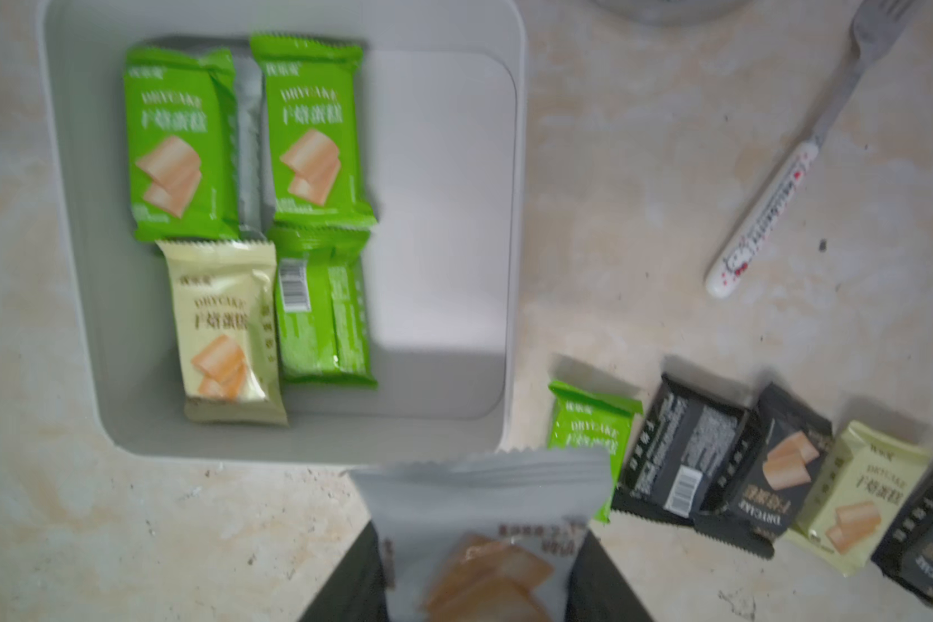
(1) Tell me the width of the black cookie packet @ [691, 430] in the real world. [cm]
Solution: 4.7 cm.
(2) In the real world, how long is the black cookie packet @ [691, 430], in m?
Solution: 0.073 m.
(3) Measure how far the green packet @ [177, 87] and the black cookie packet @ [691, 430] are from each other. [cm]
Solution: 29.9 cm.
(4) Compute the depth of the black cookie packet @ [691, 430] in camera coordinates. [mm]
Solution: 207 mm.
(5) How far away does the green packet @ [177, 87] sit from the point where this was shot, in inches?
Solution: 6.6 in.
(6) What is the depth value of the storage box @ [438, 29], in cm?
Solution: 17.1 cm.
